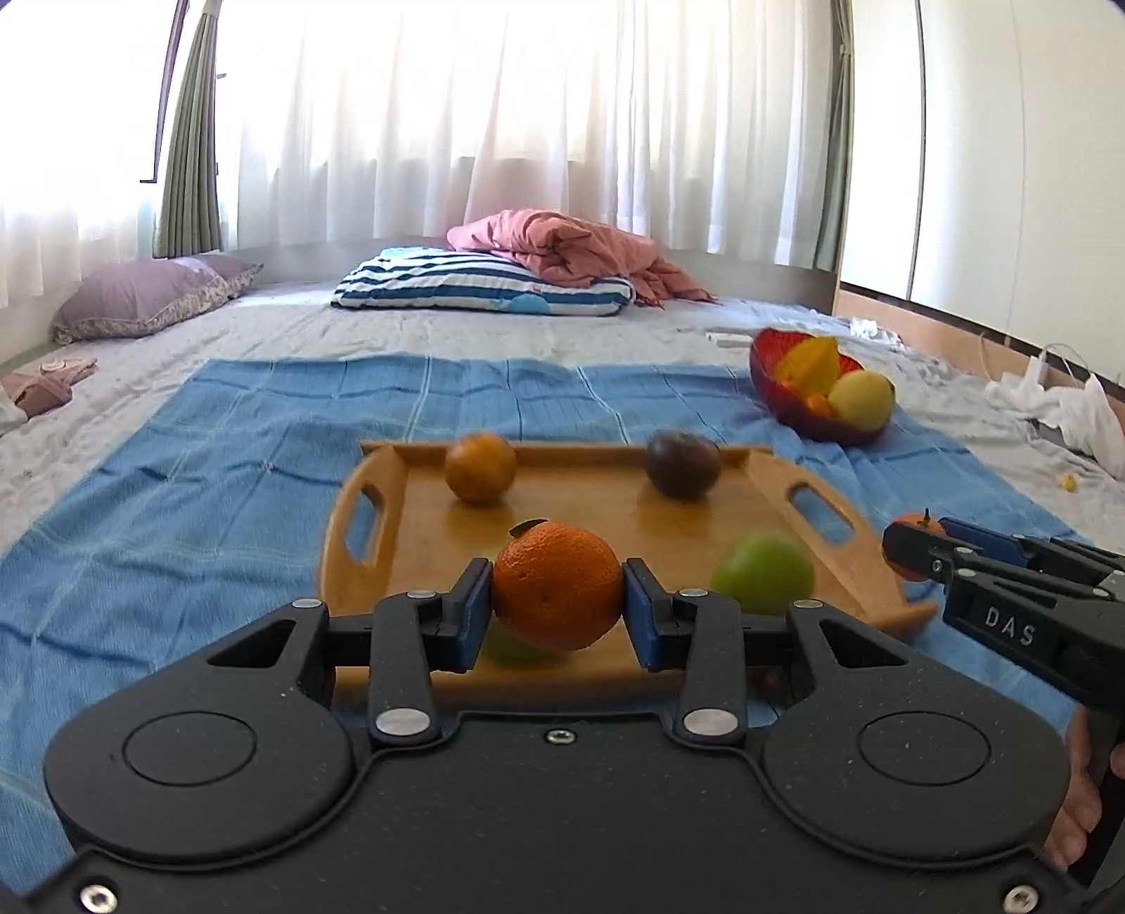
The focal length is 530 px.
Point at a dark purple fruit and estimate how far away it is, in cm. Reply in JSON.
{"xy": [682, 465], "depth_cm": 39.7}
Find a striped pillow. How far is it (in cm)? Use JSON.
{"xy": [478, 285], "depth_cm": 113.2}
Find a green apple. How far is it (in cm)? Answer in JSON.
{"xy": [763, 573], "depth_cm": 25.5}
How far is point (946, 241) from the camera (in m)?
1.115
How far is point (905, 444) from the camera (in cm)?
57.4
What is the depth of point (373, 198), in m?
1.482
